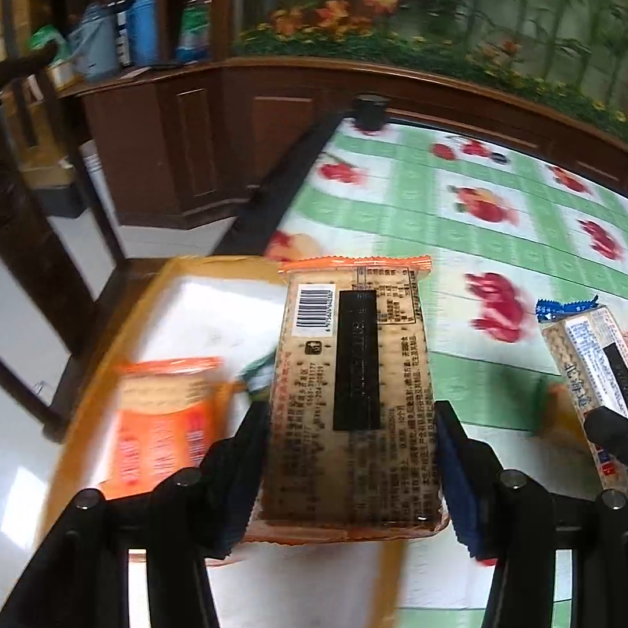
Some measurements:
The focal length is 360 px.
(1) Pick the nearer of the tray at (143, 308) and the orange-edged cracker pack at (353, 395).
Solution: Going with the orange-edged cracker pack.
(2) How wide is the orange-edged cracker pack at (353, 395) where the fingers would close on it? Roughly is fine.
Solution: Roughly 5 centimetres.
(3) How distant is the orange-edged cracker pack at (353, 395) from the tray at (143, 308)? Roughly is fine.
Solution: Just about 18 centimetres.
